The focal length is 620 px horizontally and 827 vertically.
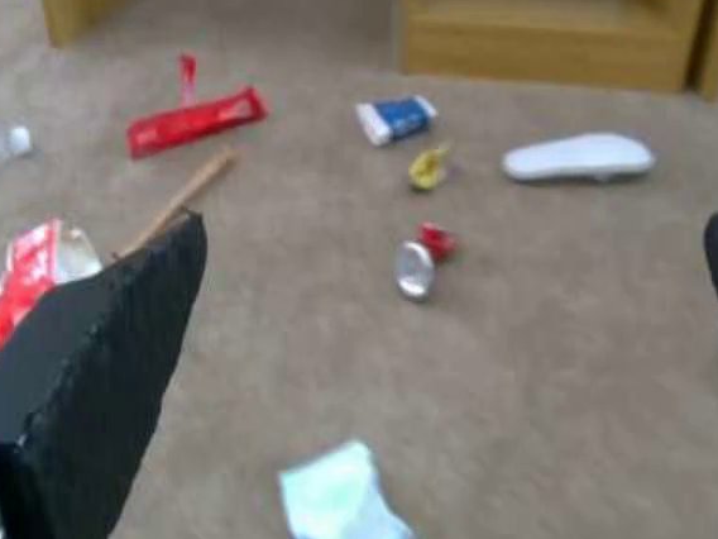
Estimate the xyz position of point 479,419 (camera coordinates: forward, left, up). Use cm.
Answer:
(63.9, -12.9, -11.8)

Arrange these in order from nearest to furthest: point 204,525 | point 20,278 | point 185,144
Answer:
1. point 204,525
2. point 20,278
3. point 185,144

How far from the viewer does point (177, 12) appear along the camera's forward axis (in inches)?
54.75

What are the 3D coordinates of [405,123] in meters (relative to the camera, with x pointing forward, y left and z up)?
(1.006, -0.079, 0.184)

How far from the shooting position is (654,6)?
123.5cm

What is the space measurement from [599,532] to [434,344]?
0.238 metres

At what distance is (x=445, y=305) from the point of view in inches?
29.72

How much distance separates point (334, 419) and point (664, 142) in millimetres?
746

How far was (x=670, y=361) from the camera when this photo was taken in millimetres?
690

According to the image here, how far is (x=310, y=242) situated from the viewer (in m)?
0.838

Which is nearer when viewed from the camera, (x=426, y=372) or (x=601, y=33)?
(x=426, y=372)

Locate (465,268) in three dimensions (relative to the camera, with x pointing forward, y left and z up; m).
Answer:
(0.803, -0.144, 0.002)

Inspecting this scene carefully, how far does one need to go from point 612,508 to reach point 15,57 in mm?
1204

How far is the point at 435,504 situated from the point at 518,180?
0.493 m

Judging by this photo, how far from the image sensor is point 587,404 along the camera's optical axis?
650mm

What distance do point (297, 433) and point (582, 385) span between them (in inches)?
12.46

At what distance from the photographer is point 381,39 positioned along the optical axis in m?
1.312

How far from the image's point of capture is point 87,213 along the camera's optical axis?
876 millimetres

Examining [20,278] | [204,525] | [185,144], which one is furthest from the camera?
[185,144]

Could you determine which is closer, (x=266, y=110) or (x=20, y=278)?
(x=20, y=278)

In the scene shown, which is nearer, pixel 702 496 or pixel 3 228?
pixel 702 496

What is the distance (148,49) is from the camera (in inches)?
49.22

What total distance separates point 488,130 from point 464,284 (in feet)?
1.129
